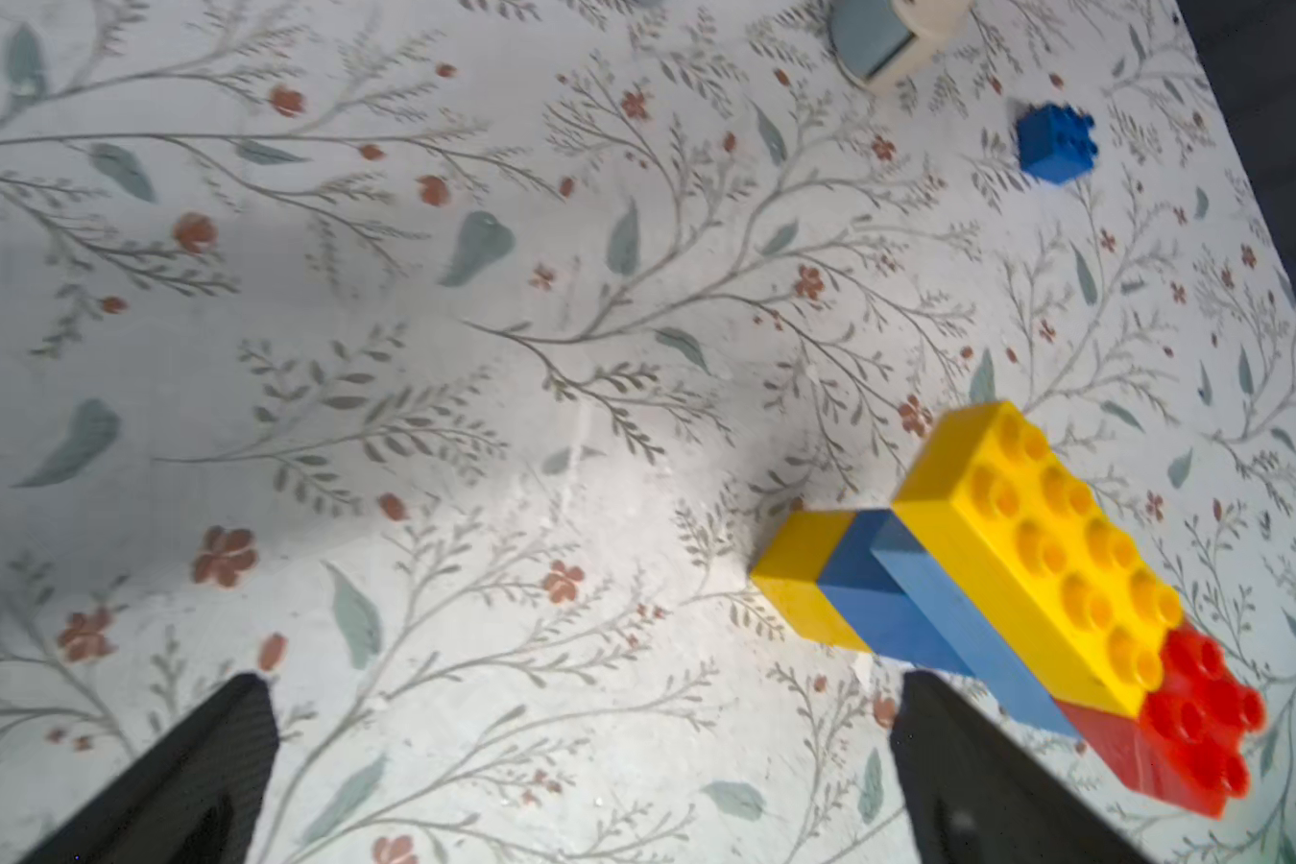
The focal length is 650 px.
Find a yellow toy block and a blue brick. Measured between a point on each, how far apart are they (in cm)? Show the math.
Yellow toy block: at (993, 503), depth ≈ 14.3 cm
Blue brick: at (916, 571), depth ≈ 16.6 cm
Difference across the image ≈ 2.2 cm
Depth difference = 16.6 − 14.3 = 2.3 cm
Straight-line distance = √(difference across the image² + depth difference²) = √(2.2² + 2.3²) = 3.2 cm
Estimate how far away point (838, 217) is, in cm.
30.6
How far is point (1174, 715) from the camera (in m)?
0.15
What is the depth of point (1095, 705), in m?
0.15
